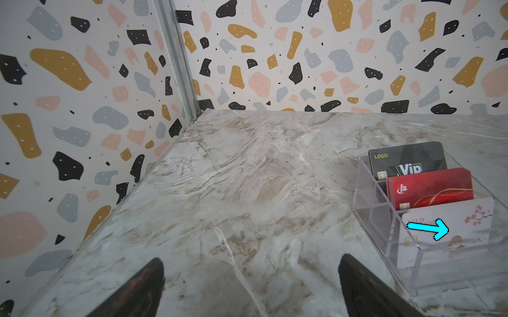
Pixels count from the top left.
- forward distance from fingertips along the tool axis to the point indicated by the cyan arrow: 61 millimeters
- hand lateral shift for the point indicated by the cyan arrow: Right 183 millimeters
